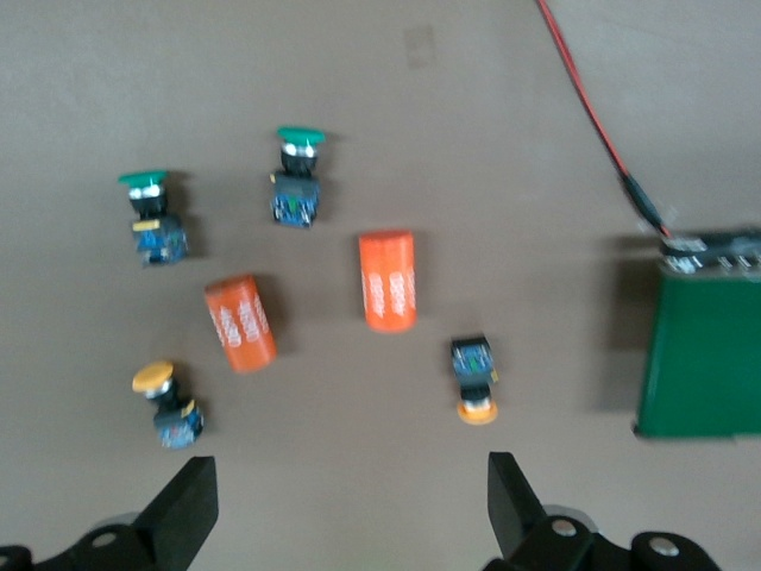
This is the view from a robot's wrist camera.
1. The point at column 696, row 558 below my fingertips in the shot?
yes
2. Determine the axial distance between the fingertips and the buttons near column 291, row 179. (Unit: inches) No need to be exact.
9 in
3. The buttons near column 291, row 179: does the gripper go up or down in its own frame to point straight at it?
up
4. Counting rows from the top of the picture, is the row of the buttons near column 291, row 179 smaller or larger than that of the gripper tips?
smaller
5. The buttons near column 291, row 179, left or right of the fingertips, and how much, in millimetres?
66 mm to the left
